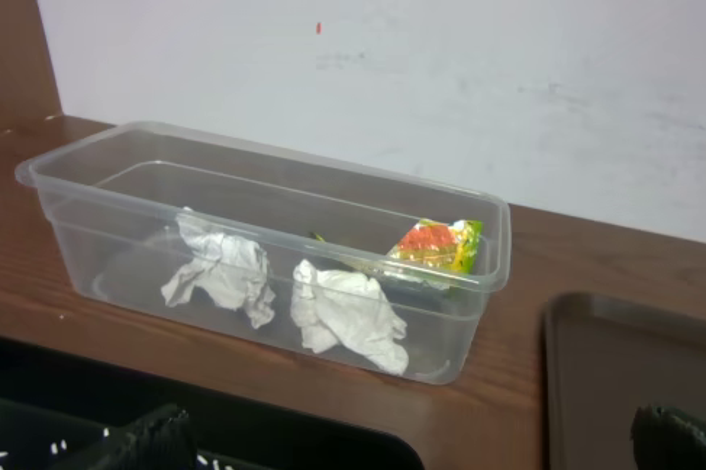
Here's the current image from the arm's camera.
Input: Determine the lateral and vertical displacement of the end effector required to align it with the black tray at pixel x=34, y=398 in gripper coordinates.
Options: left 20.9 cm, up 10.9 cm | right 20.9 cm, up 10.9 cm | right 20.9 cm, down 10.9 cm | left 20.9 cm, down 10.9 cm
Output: left 20.9 cm, down 10.9 cm
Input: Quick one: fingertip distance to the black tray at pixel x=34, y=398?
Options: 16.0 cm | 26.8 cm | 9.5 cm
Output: 26.8 cm
